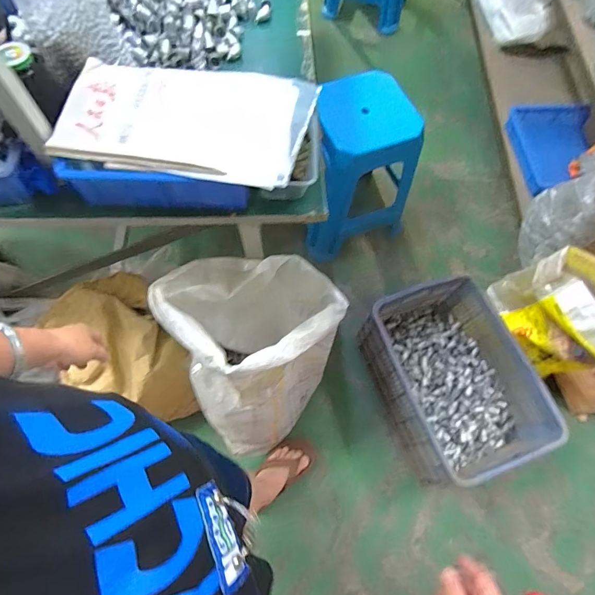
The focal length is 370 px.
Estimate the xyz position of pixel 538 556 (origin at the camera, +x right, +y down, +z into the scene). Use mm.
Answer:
(696, 748, 1056)

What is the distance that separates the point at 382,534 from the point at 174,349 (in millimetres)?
821

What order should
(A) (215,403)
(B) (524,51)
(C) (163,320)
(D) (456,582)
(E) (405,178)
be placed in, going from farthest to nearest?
(B) (524,51) > (E) (405,178) > (A) (215,403) > (C) (163,320) > (D) (456,582)

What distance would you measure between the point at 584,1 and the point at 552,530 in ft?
4.96

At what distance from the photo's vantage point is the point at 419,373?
1.13 metres

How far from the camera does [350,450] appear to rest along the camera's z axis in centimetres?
119.3

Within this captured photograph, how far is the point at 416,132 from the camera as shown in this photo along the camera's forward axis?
107.0 centimetres

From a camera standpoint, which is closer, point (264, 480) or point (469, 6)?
point (264, 480)

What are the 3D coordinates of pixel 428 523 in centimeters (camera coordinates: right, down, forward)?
(39.1, 67.4, 109.3)

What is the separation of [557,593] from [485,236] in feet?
3.83

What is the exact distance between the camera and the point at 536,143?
146.0cm

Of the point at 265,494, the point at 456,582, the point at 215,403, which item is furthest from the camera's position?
the point at 265,494

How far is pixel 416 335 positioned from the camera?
1.21 m

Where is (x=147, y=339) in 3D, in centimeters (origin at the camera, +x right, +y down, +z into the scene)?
(-38.5, 10.9, 94.3)

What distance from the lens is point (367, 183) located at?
148.2cm

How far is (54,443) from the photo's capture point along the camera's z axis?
0.523 feet

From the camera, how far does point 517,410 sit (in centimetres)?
112.2

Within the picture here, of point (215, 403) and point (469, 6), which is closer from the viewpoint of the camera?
point (215, 403)

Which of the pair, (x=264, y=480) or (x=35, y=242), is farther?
(x=35, y=242)

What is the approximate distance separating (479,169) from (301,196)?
1288mm

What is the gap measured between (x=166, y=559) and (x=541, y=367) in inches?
47.47

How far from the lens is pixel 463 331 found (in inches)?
47.44

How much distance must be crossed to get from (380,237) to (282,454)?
2.847 feet
